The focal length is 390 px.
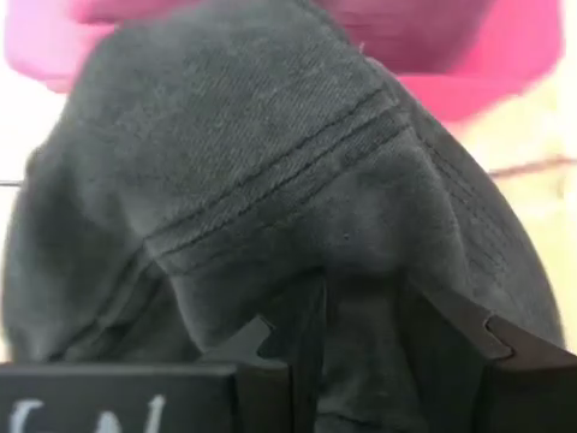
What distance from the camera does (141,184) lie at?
95 millimetres

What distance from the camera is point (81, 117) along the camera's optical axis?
0.326ft

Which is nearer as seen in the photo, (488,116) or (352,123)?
(352,123)

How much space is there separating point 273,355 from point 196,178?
0.05 meters

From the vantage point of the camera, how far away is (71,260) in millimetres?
112

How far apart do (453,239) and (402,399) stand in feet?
0.13

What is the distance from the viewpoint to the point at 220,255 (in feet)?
0.32

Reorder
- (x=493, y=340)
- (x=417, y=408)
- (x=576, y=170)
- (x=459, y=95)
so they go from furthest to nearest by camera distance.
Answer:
1. (x=576, y=170)
2. (x=459, y=95)
3. (x=417, y=408)
4. (x=493, y=340)

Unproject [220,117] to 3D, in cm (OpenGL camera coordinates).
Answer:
(-1.5, 2.3, -9.1)

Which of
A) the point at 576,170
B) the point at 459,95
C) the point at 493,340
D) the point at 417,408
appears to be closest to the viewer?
the point at 493,340

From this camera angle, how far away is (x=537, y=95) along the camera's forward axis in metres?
0.24

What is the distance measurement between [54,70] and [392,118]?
0.556 feet

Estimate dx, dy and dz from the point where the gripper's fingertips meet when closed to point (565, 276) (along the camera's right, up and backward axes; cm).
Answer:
(14.8, -1.6, -11.2)

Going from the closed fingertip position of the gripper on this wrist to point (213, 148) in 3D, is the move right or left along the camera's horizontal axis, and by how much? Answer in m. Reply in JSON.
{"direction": "left", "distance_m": 0.039}

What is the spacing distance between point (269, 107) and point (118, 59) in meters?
0.04

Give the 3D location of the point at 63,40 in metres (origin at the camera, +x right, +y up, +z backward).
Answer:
(-0.104, 0.082, -0.192)

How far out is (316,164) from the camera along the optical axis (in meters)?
0.09

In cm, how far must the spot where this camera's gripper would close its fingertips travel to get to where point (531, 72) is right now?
14.3

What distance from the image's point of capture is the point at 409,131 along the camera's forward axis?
0.09m

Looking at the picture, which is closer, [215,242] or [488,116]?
[215,242]

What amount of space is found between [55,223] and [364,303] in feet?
0.28

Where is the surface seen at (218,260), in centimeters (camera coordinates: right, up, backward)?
(-1.7, -1.1, -9.7)

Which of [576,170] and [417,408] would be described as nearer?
[417,408]

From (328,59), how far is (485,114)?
0.19 m

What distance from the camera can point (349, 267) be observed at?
96 millimetres

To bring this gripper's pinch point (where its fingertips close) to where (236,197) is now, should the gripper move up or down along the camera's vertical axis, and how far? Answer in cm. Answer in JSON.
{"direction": "up", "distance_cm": 2.4}

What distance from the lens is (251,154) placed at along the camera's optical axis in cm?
9.1
